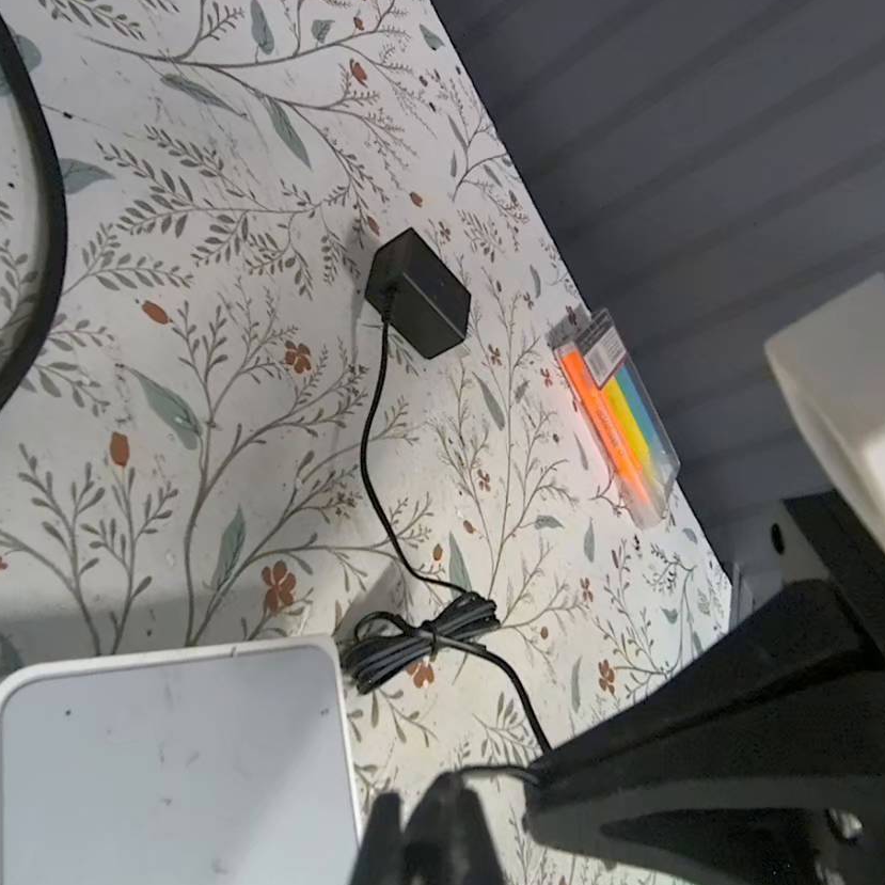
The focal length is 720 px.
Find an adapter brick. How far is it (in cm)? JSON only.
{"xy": [416, 306], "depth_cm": 34.2}
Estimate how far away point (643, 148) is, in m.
0.564
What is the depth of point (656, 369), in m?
0.631
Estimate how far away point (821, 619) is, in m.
0.153
